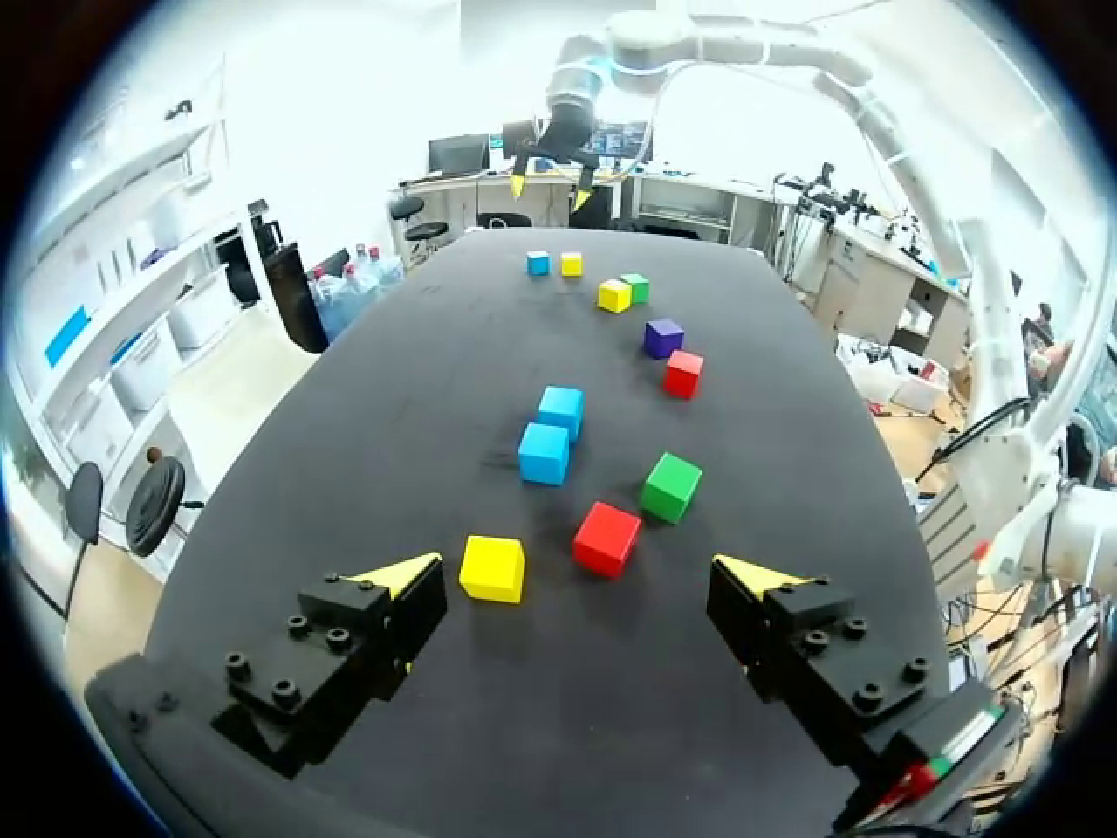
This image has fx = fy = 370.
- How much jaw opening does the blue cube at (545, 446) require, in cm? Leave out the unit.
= 3.5
